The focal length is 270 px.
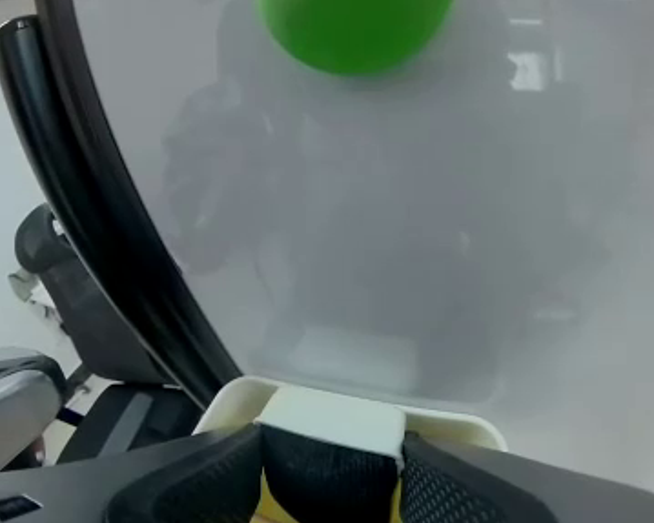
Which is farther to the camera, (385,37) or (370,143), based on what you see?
(370,143)

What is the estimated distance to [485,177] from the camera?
0.09m

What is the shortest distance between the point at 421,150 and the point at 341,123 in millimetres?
31

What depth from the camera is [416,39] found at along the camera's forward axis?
0.07 m

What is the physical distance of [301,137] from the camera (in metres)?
0.11

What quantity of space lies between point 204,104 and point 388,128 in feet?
0.27

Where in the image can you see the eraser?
[332, 454]

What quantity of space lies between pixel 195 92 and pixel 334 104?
6.5 cm

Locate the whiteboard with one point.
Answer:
(609, 192)

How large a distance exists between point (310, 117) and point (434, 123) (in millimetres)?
45

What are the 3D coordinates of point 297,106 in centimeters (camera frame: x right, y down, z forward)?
(-1.1, -6.0, 10.0)

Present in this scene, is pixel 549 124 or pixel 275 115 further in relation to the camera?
pixel 275 115

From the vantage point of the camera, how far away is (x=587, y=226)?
0.08 m

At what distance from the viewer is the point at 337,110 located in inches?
3.79

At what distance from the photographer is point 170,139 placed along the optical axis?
0.413 ft

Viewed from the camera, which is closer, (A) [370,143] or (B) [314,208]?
(A) [370,143]

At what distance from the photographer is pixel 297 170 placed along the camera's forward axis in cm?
11.4

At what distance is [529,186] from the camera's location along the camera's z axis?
0.289 ft

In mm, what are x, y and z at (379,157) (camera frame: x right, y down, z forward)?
(20, -39, 101)
